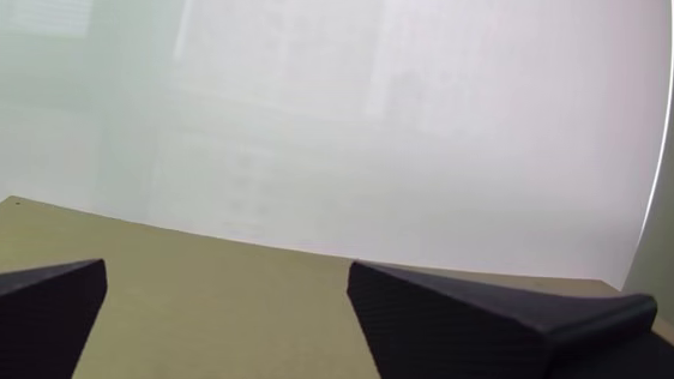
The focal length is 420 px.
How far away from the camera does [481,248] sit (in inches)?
29.02

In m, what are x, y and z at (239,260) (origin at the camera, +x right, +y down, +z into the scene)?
(-0.121, 0.091, 0.508)

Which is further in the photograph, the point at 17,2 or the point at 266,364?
the point at 17,2

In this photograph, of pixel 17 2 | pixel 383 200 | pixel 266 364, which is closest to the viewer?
pixel 266 364

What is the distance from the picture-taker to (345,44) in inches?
22.55

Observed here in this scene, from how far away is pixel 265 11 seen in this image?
20.65 inches

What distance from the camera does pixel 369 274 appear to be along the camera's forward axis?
0.103 metres

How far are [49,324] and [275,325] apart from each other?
0.335 metres

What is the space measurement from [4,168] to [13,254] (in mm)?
214

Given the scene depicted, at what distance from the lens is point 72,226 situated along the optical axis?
1.432 feet

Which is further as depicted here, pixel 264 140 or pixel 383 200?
pixel 383 200

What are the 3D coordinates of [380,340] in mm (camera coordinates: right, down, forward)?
(12, 36, 96)

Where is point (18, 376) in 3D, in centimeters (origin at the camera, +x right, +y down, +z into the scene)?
(-5.3, 3.5, 5.2)

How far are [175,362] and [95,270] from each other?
0.762 feet

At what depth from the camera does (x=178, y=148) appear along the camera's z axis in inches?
20.80

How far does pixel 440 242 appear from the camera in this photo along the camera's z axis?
2.298 ft

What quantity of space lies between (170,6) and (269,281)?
379 millimetres

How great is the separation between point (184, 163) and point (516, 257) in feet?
2.122

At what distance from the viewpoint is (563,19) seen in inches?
27.58

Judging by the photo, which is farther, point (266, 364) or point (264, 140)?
point (264, 140)

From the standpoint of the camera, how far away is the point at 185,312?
0.354m

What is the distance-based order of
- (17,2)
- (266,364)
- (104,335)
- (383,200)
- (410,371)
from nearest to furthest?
(410,371), (104,335), (266,364), (17,2), (383,200)

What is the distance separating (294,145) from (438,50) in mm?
278
